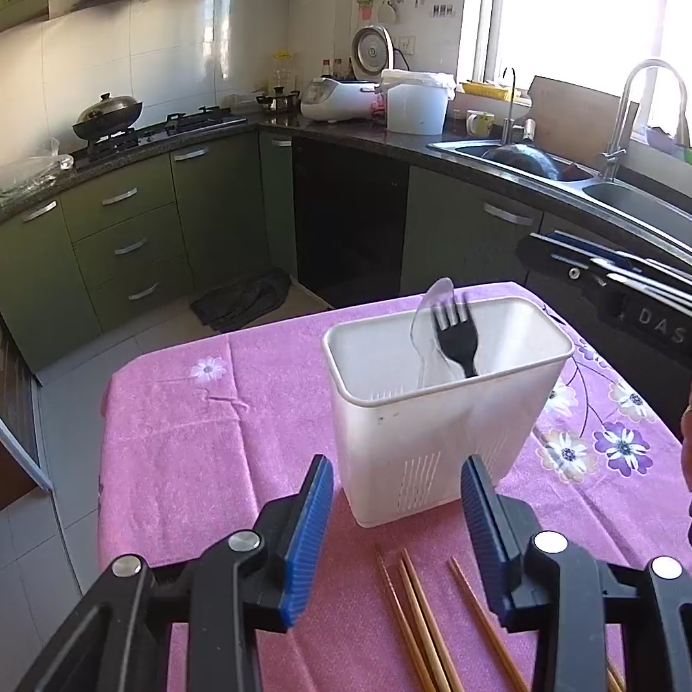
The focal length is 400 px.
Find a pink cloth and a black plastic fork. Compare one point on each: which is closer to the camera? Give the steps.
Pink cloth: at (217, 426), depth ~ 36.1 cm
Black plastic fork: at (455, 326), depth ~ 23.1 cm
Comparison: 23.1 < 36.1
Closer to the camera: black plastic fork
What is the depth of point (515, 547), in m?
0.08
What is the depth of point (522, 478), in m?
0.34
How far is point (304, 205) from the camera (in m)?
1.43
